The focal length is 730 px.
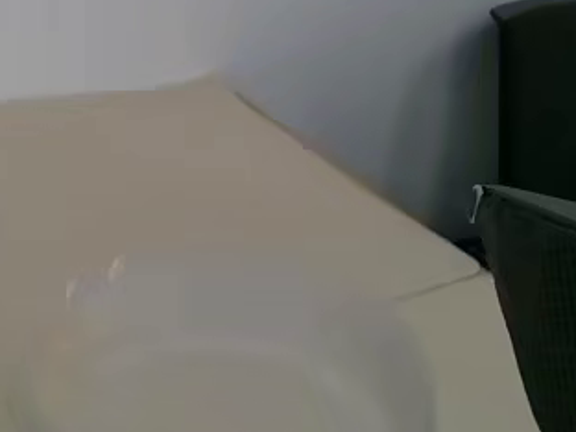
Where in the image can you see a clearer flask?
(231,420)

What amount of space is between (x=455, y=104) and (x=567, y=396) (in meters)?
0.89

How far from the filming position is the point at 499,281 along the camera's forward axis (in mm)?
100

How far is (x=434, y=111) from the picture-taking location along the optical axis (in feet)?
3.06

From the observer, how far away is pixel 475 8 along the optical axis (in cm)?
89.6

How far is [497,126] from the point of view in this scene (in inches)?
38.97

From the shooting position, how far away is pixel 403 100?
90.3 centimetres

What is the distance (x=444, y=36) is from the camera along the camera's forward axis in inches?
35.10

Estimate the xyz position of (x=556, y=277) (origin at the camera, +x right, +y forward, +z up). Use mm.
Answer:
(29, 86, -7)

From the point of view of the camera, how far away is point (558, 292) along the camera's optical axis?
86 millimetres

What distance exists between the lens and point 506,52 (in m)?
0.90

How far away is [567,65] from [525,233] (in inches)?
35.01

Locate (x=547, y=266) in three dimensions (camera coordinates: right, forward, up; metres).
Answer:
(0.029, 0.088, -0.006)
